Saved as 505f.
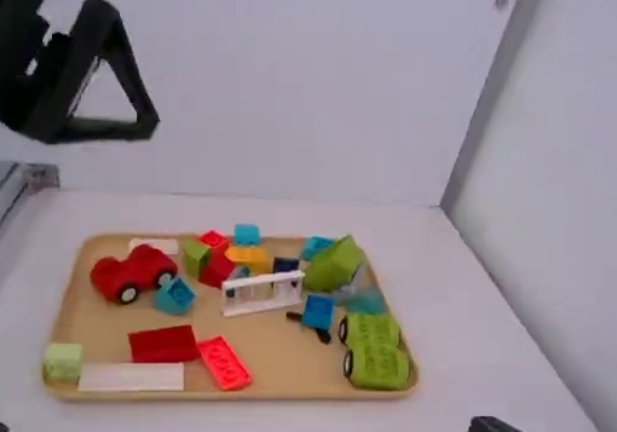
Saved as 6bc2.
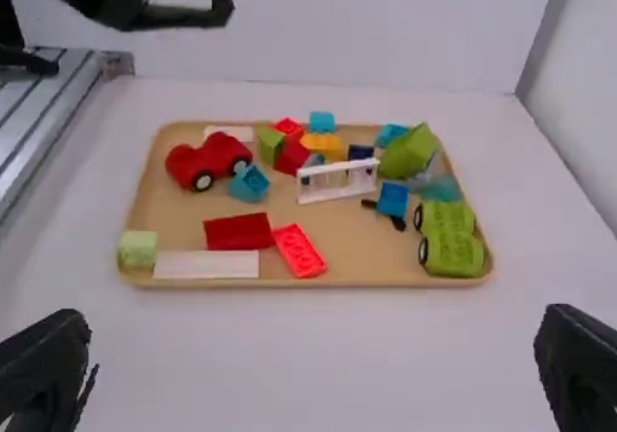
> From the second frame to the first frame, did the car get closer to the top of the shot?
no
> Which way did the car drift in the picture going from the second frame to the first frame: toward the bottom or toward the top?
toward the bottom
